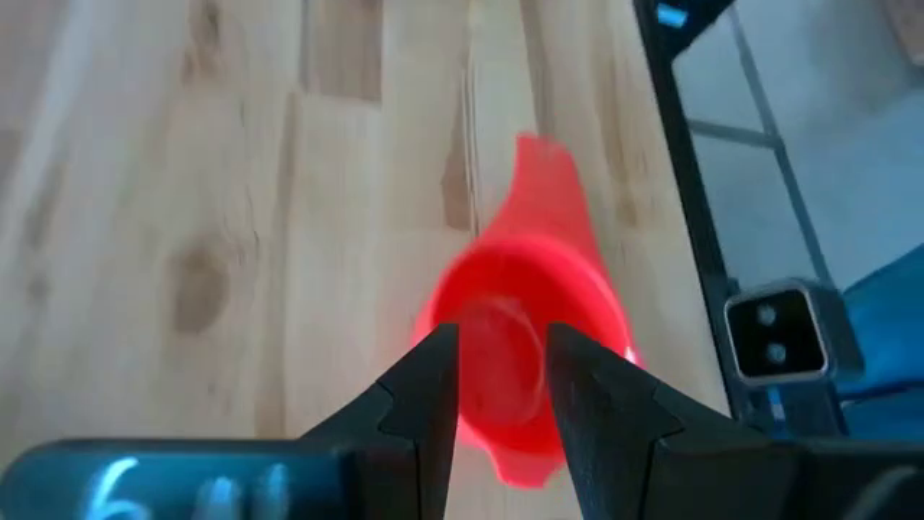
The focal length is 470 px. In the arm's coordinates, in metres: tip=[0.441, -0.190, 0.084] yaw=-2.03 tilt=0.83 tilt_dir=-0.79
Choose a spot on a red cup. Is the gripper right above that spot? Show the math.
Red cup: pixel (563, 293)
Spot straight below the gripper: (413, 401)
Gap right in the picture ≈ 0.040 m
Gap up in the picture ≈ 0.032 m
Picture right, in the arm's axes = (cos(yaw), sin(yaw)) = (cos(-2.03), sin(-2.03)) = (-0.443, -0.896)
Picture up, in the arm's axes = (-sin(yaw), cos(yaw)) = (0.896, -0.443)
Move = gap right × picture right + gap up × picture up = 0.040 × (-0.443, -0.896) + 0.032 × (0.896, -0.443) = (0.011, -0.050) m
New position = tip + move = (0.441, -0.190) + (0.011, -0.050) = (0.452, -0.240) m
Distance to move = √(0.011² + (-0.050)²) = 0.051 m
Lined up (within 0.02 m)? 0.051 ≥ 0.02, so no
